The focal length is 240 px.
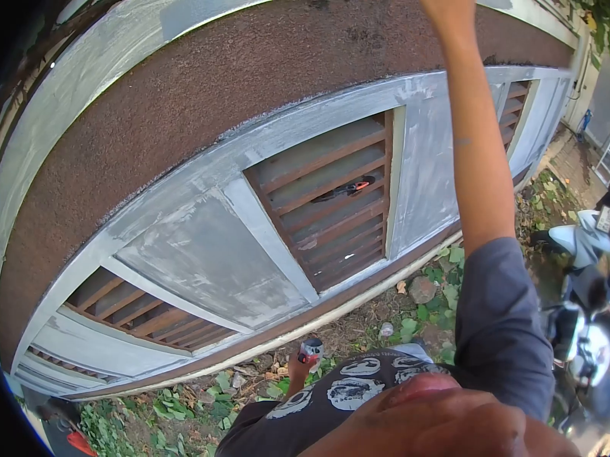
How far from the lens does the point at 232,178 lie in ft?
1.313

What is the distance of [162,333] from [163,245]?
587 mm

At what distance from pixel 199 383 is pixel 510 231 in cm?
192.6

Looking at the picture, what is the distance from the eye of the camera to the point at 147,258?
449 mm

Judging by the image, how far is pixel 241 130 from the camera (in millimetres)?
353

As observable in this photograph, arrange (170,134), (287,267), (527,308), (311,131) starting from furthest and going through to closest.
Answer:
(287,267)
(311,131)
(170,134)
(527,308)

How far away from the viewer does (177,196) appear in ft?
1.239

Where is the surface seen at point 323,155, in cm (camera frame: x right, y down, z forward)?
(4.0, -16.6, 51.2)

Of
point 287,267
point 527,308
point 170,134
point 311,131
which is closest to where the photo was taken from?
point 527,308

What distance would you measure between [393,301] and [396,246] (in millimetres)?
684

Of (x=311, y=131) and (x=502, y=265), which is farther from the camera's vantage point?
(x=311, y=131)

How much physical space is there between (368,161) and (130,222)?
23.23 inches

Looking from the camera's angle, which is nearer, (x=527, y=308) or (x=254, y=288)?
(x=527, y=308)

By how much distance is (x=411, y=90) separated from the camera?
15.31 inches

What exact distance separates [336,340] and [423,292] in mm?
678

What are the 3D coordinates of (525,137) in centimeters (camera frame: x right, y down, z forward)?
(123.8, -53.3, 80.7)

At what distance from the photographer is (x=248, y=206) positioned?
18.40 inches

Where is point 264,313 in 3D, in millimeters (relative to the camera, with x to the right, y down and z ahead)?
(-176, 356, 929)

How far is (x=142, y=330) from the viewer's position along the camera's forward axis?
2.297ft

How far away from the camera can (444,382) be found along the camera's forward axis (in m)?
0.075

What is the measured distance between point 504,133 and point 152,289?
1.518m

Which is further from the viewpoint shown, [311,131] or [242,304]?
[242,304]

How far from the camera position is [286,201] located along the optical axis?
58.0 cm
